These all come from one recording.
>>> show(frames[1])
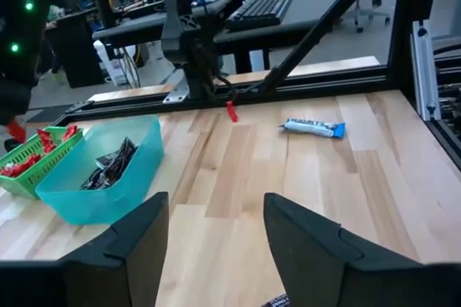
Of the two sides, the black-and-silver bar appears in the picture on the right.
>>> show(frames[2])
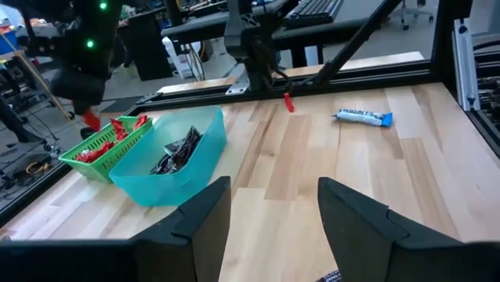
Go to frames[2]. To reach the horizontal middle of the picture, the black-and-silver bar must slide left.
